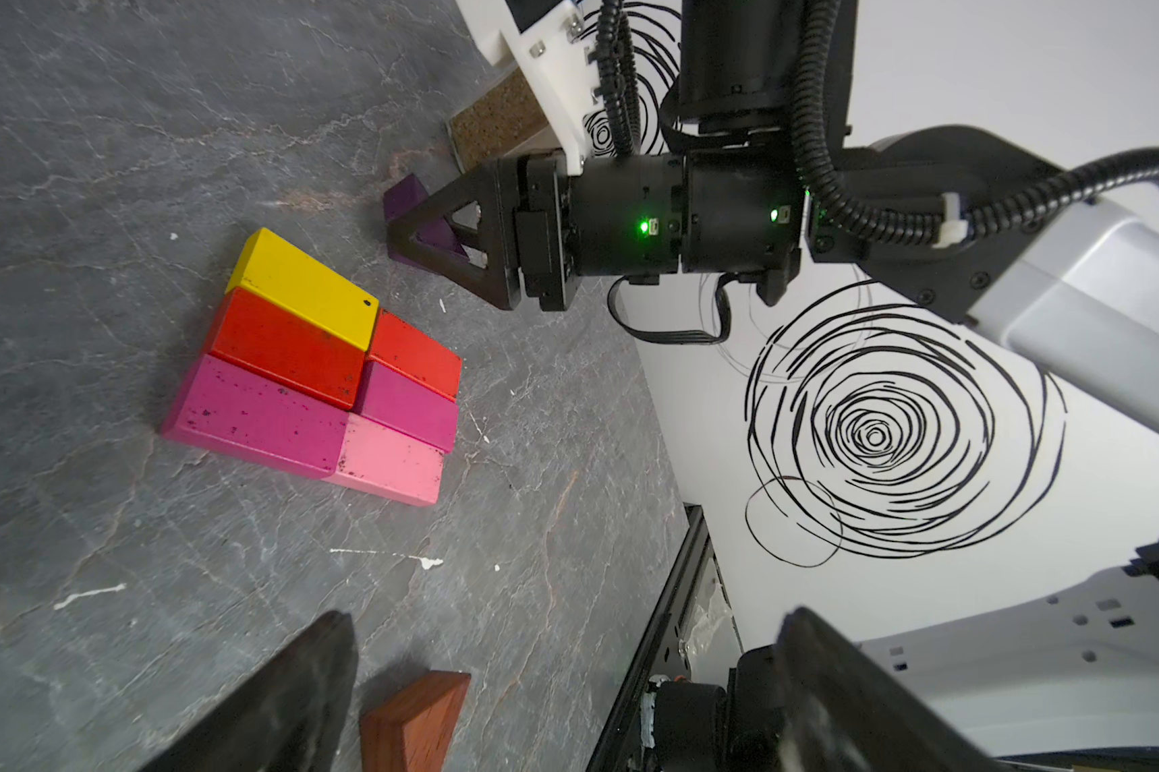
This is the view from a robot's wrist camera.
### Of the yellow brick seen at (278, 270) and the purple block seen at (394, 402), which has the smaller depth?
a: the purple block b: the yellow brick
b

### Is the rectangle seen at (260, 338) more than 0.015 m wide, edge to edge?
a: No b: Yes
b

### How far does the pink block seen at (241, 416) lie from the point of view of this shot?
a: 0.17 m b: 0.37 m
a

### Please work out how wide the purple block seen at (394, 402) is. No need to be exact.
0.03 m

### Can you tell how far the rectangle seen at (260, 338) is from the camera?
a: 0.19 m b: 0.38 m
a

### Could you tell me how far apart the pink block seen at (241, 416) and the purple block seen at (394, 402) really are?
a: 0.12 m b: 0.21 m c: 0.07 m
c

